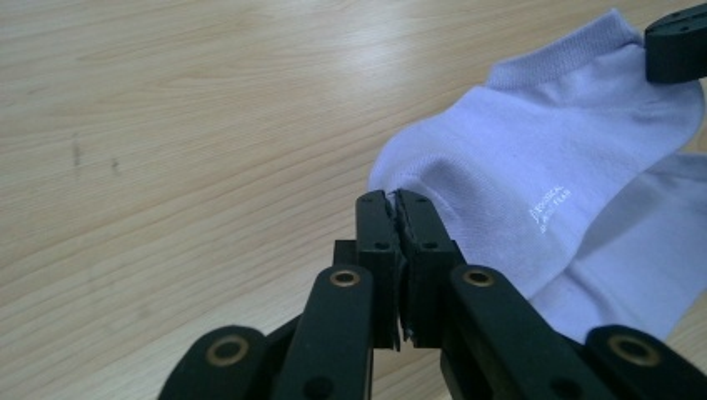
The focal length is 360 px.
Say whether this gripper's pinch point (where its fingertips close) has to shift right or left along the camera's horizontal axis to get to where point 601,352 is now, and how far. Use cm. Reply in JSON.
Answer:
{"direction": "right", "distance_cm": 2.8}

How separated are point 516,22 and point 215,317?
1.152ft

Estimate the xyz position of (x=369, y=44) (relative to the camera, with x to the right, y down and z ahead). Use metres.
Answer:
(0.013, -0.132, 0.305)

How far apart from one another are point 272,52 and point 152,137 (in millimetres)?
116

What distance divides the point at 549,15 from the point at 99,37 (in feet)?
1.31

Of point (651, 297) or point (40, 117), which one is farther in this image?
point (40, 117)

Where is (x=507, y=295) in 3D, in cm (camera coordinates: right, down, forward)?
(2.8, 1.7, 6.6)

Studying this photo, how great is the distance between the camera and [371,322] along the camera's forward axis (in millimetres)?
61

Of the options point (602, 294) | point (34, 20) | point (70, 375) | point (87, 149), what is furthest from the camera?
point (34, 20)

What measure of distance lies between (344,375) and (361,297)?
0.72 inches

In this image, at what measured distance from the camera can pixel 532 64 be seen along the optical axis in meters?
0.18

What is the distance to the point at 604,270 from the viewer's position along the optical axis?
0.657 ft

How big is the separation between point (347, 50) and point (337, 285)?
26.9 cm

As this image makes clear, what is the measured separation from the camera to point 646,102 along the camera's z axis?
0.16 m

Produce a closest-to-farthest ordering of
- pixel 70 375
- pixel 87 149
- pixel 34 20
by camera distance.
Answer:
pixel 70 375 < pixel 87 149 < pixel 34 20

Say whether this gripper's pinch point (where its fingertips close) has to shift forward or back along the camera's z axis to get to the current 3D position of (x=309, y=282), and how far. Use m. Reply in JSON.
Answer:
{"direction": "forward", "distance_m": 0.077}

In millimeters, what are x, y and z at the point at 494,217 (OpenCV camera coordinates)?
(48, 6, 122)

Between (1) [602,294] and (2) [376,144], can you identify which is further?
(2) [376,144]

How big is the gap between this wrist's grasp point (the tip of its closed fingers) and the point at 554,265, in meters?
0.07

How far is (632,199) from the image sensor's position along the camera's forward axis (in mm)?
225

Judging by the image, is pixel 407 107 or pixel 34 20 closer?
pixel 407 107

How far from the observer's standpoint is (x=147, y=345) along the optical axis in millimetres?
170

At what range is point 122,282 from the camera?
0.18 metres

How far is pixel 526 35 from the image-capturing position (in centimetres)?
32.4

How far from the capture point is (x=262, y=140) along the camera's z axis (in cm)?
24.1

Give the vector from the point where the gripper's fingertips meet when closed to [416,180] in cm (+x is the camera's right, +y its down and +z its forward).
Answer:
(1.0, -1.4, 0.3)

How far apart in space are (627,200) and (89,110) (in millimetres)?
360
